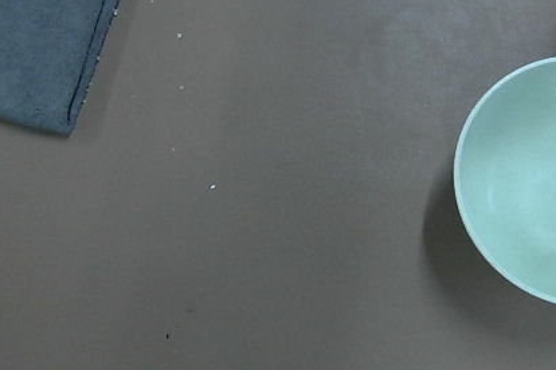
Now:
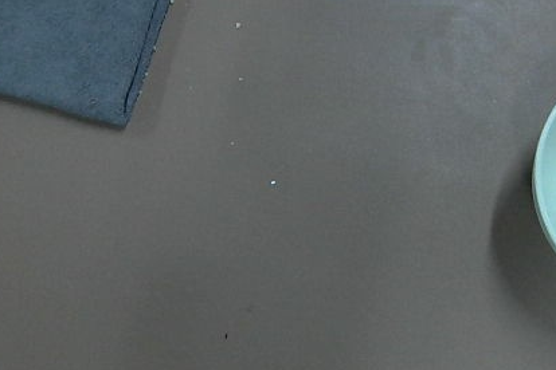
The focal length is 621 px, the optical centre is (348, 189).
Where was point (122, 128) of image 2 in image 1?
[66, 136]
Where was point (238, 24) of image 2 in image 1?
[179, 35]
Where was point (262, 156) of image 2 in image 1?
[202, 161]
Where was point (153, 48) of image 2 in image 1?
[97, 59]
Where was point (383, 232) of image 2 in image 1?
[319, 233]
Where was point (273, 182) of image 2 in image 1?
[212, 187]
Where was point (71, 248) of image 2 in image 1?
[16, 253]
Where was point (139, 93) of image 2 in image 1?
[82, 102]
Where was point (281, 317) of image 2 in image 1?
[220, 316]
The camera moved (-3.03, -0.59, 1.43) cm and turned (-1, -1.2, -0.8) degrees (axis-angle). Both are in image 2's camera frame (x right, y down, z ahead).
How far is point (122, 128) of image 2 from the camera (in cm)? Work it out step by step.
Same point in image 1: (66, 136)
Lens distortion: small
With the camera's turn undone = (66, 136) rotated by (1, 1.2, 0.8) degrees = (82, 122)
Parallax in x = 82 - 122 = -40 px
Pixels from centre = 82 - 348 = -266 px
Depth = (focal length * move right - pixels from centre * move ahead) / parallax = (621 * (-3.03) - (-266) * 1.43) / (-40) = (-1881.63 - (-380.38)) / (-40) = -1501.25 / (-40) = 37.5 cm
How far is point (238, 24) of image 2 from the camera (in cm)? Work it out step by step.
Same point in image 1: (179, 35)
Lens distortion: small
With the camera's turn undone = (179, 35) rotated by (1, 1.2, 0.8) degrees = (194, 22)
Parallax in x = 194 - 238 = -44 px
Pixels from centre = 194 - 348 = -154 px
Depth = (focal length * move right - pixels from centre * move ahead) / parallax = (621 * (-3.03) - (-154) * 1.43) / (-44) = (-1881.63 - (-220.22)) / (-44) = -1661.41 / (-44) = 37.8 cm
